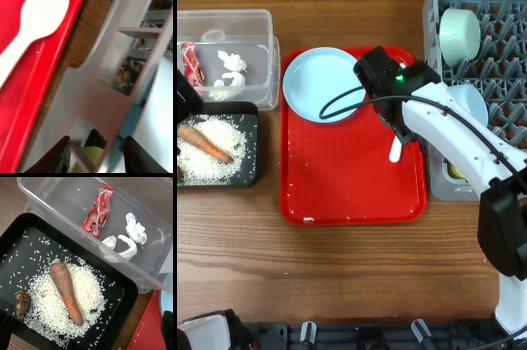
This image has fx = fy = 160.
### how much to move the arm left or right and up or down so it lines up with the white plastic spoon seen at 7,72
A rough figure will do. Tell me briefly.
8 centimeters to the left and 2 centimeters up.

### What forward advance puts the fingertips level with the white plastic spoon seen at 7,72? A rough figure will do. Tell me briefly.
It's 6 centimeters.

